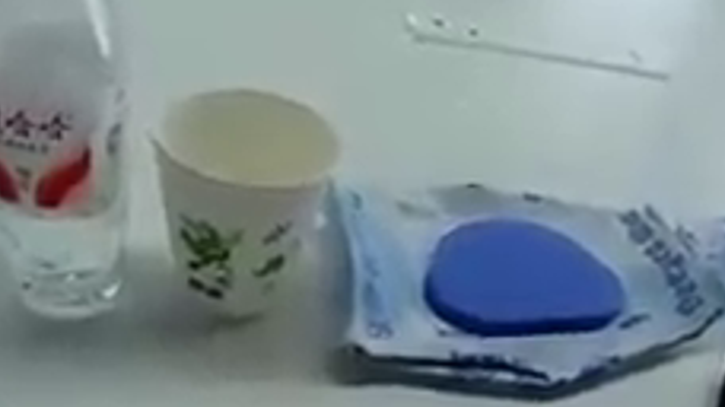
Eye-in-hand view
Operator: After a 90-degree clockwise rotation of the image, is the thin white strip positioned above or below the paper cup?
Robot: Below.
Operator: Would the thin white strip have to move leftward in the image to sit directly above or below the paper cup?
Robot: Yes.
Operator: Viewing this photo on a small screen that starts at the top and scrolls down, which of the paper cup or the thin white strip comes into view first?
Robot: The thin white strip.
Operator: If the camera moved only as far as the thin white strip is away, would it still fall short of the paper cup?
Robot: No.
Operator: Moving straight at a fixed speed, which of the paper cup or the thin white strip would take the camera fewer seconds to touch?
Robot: The paper cup.
